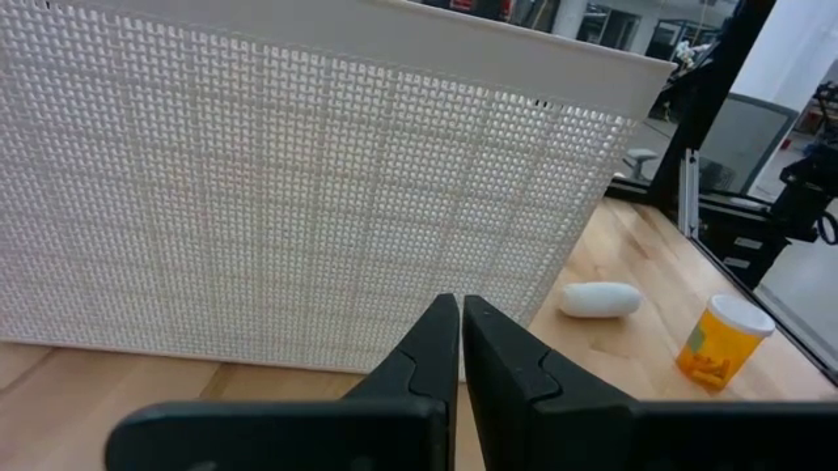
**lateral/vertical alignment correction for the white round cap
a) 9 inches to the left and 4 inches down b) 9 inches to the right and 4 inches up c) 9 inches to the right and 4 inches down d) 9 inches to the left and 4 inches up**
c

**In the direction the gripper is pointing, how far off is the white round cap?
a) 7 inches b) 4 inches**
a

